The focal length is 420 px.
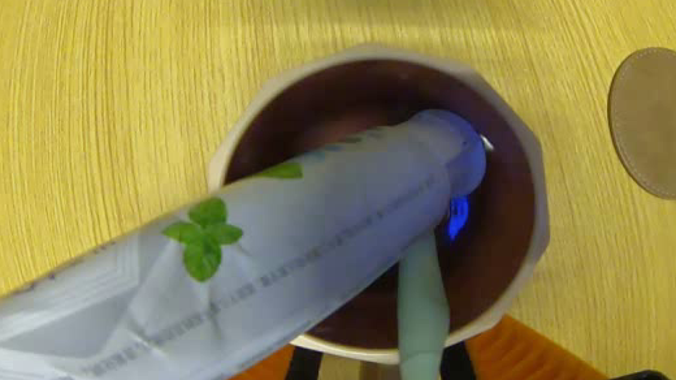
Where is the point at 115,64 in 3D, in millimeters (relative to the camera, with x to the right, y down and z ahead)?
(-124, -71, 191)

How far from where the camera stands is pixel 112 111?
19.2 cm

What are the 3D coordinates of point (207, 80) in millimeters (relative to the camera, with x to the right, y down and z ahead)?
(-67, -60, 192)

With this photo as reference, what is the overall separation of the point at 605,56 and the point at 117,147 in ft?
0.917

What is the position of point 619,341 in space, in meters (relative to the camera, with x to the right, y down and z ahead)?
(0.169, 0.119, 0.200)

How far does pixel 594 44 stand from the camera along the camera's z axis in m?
0.192

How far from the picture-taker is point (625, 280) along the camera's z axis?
198mm

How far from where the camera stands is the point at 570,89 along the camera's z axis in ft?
0.633

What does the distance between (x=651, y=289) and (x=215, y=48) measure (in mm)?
302

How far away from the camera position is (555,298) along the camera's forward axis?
0.648ft

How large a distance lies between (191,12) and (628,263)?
0.296m

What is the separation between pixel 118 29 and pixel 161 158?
0.087 metres

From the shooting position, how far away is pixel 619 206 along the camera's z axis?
0.195 meters

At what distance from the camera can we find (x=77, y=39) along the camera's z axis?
19.0 centimetres

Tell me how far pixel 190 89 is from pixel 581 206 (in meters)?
0.216

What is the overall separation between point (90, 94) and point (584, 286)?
0.298 metres

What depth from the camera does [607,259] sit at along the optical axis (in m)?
0.197

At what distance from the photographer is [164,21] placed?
0.190 m
